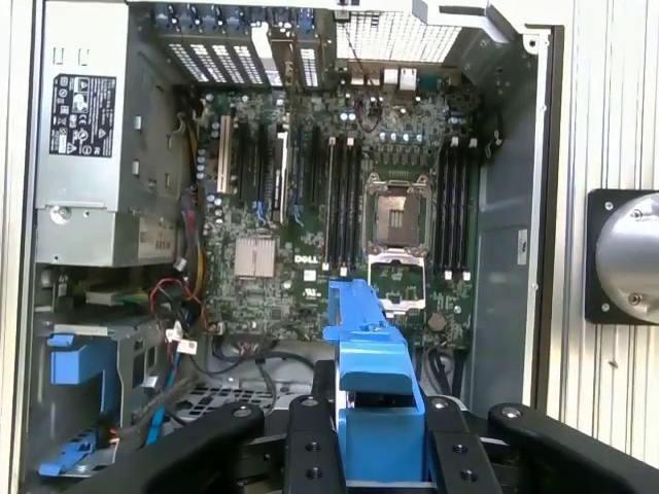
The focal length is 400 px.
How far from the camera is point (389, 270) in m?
0.459

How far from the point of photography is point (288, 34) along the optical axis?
0.351 metres

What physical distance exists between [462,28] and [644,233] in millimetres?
295

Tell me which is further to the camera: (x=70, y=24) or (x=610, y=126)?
(x=610, y=126)

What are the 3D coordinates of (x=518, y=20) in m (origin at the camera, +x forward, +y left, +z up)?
(0.309, -0.145, 0.178)

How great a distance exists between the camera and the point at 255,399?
0.442 meters

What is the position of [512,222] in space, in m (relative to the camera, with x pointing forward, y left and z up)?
(0.369, -0.166, 0.025)

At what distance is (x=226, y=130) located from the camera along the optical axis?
1.465ft

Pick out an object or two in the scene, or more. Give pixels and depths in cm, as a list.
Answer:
- motherboard [309, 207]: 45.9 cm

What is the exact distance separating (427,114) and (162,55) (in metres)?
0.282

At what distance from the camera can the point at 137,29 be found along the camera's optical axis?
328 millimetres

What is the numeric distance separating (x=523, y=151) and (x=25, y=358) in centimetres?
45.0

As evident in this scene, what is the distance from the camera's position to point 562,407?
0.480m

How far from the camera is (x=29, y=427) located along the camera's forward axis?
0.327 meters

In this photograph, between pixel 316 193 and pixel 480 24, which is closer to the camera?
pixel 480 24

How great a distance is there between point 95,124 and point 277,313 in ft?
0.843

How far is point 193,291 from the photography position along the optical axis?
40.4 cm

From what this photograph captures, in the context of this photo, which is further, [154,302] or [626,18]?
[626,18]
